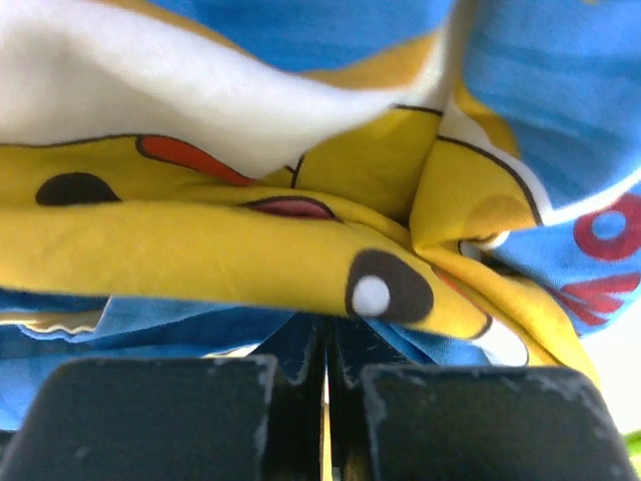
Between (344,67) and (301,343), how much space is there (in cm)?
6.3

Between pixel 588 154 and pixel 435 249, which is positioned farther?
pixel 435 249

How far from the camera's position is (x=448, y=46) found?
89 mm

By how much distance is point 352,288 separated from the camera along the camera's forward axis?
96 mm

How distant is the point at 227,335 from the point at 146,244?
1.93 inches

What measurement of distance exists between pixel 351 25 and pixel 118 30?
0.158 feet

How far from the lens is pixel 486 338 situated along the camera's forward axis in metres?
0.111

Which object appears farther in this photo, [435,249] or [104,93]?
[435,249]

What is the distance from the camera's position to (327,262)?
9.5cm

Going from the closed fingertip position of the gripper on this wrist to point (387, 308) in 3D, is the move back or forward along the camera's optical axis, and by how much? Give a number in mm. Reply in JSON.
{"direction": "back", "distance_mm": 52}

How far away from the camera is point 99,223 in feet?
0.297

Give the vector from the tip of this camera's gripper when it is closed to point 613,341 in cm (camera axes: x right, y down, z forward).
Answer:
(14.0, 3.0, 4.0)

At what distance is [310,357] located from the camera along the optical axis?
0.269 ft

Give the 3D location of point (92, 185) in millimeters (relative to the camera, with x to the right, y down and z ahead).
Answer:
(-63, -15, 104)

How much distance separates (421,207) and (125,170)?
0.082 m

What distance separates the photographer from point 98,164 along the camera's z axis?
0.337 feet

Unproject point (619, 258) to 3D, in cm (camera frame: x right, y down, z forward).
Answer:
(8.6, 0.5, 11.3)

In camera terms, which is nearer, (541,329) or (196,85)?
(196,85)

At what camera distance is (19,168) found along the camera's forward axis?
0.099 m

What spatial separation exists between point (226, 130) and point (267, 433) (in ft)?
0.257

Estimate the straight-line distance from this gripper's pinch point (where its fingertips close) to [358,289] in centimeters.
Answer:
5.4

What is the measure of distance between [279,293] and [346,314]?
0.017 metres

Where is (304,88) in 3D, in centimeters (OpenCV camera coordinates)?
(-0.5, -3.6, 9.1)

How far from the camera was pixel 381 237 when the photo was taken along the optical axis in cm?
10.8

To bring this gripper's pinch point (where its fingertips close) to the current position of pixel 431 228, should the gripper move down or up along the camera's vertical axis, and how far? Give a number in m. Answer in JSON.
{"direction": "up", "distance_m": 0.023}
